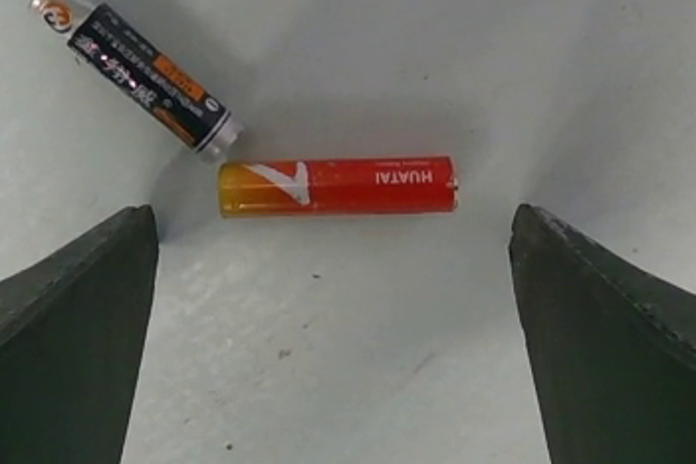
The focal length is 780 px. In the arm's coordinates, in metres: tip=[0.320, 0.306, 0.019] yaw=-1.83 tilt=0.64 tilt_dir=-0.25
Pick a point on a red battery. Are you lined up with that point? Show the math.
Red battery: at (415, 185)
Spot straight below the gripper: (331, 216)
Gap right in the picture ≈ 0.016 m
Gap up in the picture ≈ 0.009 m
Picture right, in the arm's axes = (cos(yaw), sin(yaw)) = (cos(-1.83), sin(-1.83)) = (-0.256, -0.967)
Picture up, in the arm's axes = (-sin(yaw), cos(yaw)) = (0.967, -0.256)
Move = gap right · picture right + gap up · picture up = 0.016 · (-0.256, -0.967) + 0.009 · (0.967, -0.256) = (0.005, -0.018) m
New position = tip + move = (0.320, 0.306) + (0.005, -0.018) = (0.325, 0.288) m
Distance to move = √(0.005² + (-0.018)²) = 0.019 m
Lined up (within 0.02 m)? 0.019 < 0.02, so yes
